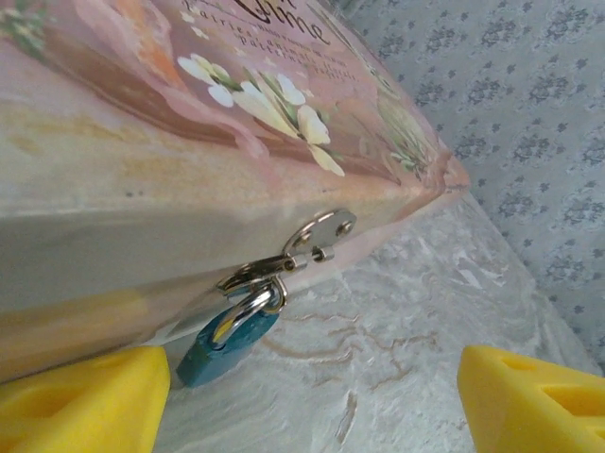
Q: how to center the jaws on the pink box at x=189, y=113? left or right, up or down, how much
(Unit: m)
A: Left 0.019 metres, then up 0.063 metres.
Q: How far off are the gripper fingertips from the teal padlock at x=227, y=344, in m?
A: 0.024 metres.
Q: Please report the distance between the lens and the pink box at x=189, y=113. (Unit: m)
A: 0.057 metres.
